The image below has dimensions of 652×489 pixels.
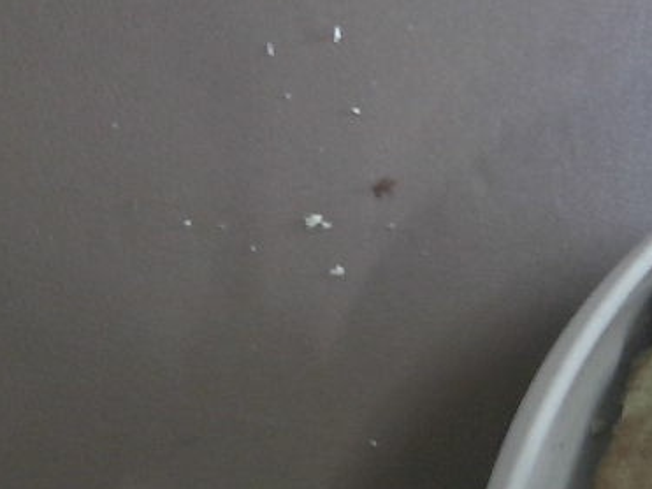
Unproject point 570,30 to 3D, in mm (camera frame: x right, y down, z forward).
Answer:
(56, -49, 182)

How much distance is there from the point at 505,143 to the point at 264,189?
0.180 feet

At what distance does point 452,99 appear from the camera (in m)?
0.17

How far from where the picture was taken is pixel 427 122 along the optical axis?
0.568ft

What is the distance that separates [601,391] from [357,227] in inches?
2.41

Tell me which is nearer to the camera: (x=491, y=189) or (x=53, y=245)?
(x=53, y=245)

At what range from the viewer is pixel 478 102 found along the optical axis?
17.6 centimetres

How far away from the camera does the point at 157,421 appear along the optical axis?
0.522 feet

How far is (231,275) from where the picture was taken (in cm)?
16.2

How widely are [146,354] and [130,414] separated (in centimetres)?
1.1

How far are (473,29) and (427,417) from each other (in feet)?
0.28

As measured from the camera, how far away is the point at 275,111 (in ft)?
0.54

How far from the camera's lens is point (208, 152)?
0.529ft

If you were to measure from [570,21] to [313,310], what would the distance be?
0.289 feet

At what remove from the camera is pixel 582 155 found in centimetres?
18.3

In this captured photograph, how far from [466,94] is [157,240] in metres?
0.07

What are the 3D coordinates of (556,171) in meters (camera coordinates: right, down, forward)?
(0.052, -0.017, 0.181)

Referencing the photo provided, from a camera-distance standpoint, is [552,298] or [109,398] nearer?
[109,398]

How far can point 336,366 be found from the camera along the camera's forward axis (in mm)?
168

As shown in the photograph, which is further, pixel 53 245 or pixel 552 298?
pixel 552 298

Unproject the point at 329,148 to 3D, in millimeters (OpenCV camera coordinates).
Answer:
(1, -20, 168)
